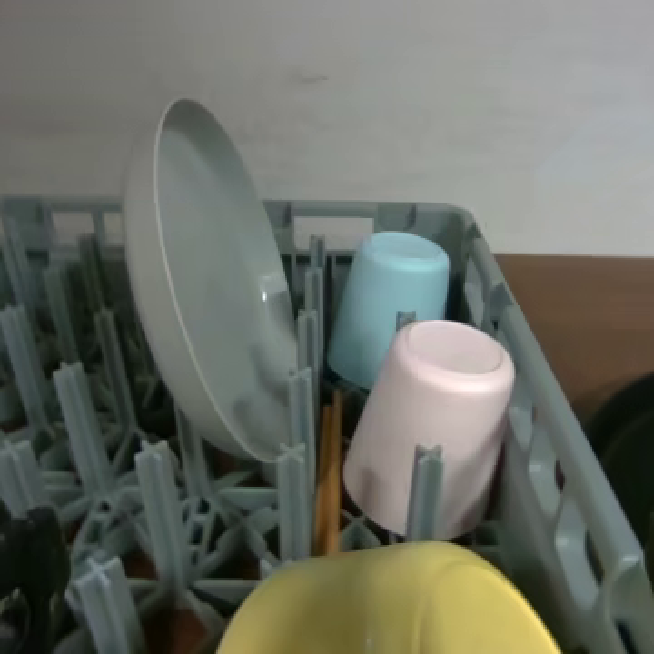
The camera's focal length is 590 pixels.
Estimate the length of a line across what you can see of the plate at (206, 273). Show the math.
Actual size: about 16.7 cm
Opposite edges: (162, 117), (257, 459)
Size in the image = sqrt((257 - 162)^2 + (459 - 117)^2) = 355 px
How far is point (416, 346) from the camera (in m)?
0.264
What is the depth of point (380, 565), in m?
0.159
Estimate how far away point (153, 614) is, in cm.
25.1
